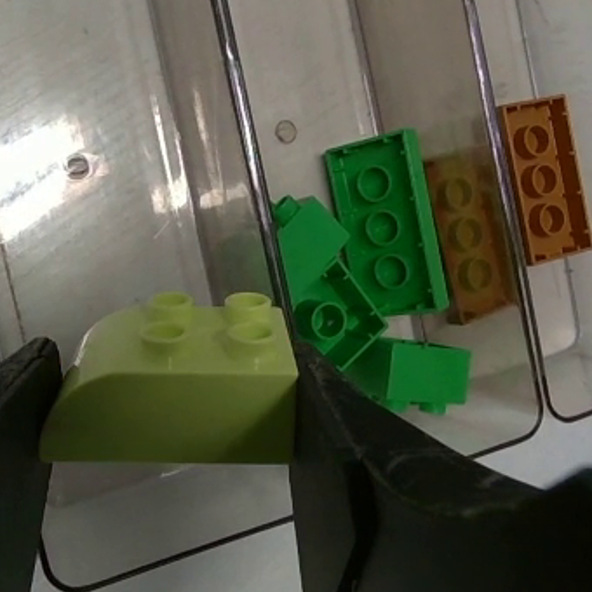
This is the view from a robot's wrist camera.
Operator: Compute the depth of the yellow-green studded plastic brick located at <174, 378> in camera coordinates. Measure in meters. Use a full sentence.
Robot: The scene depth at the yellow-green studded plastic brick located at <174, 378> is 0.125 m.
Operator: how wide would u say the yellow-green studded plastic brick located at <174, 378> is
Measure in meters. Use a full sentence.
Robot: The span of the yellow-green studded plastic brick located at <174, 378> from edge to edge is 0.044 m.
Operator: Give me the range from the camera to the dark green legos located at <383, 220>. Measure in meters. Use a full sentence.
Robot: The range from the camera to the dark green legos located at <383, 220> is 0.245 m.
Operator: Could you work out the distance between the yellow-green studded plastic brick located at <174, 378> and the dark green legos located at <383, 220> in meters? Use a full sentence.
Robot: The 3D distance between the yellow-green studded plastic brick located at <174, 378> and the dark green legos located at <383, 220> comes to 0.145 m.
